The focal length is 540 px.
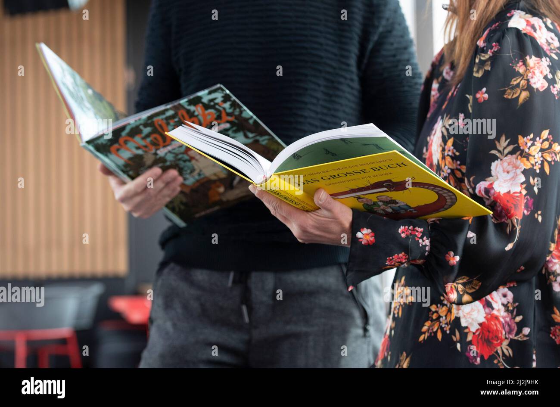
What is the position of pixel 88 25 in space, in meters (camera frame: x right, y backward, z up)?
(-1.86, -5.20, 1.73)

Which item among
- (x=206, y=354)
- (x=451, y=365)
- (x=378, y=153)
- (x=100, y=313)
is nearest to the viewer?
(x=378, y=153)

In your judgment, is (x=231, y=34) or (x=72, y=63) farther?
(x=72, y=63)

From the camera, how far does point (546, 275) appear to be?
0.79m

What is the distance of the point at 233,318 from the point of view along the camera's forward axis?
1.02m

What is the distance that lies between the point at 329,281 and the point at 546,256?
396mm

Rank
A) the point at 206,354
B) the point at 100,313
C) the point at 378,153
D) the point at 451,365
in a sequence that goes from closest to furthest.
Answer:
the point at 378,153 < the point at 451,365 < the point at 206,354 < the point at 100,313

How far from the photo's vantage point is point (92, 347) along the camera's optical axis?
4.67 metres

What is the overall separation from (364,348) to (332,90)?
1.67 ft

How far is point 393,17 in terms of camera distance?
113cm

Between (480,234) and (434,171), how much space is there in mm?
172

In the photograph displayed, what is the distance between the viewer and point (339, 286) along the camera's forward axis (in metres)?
1.02

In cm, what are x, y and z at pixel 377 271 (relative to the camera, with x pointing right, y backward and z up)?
(13, -74, -9)

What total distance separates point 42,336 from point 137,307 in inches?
30.8

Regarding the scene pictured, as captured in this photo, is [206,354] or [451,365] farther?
[206,354]

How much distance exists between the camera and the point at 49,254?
5.18 meters

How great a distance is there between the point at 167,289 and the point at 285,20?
0.59m

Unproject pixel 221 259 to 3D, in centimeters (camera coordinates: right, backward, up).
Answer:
(-11, -104, -11)

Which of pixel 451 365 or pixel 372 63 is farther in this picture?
pixel 372 63

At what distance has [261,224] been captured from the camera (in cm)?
104

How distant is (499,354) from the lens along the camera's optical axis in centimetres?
77

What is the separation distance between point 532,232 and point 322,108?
49 cm

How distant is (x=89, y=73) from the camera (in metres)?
5.18
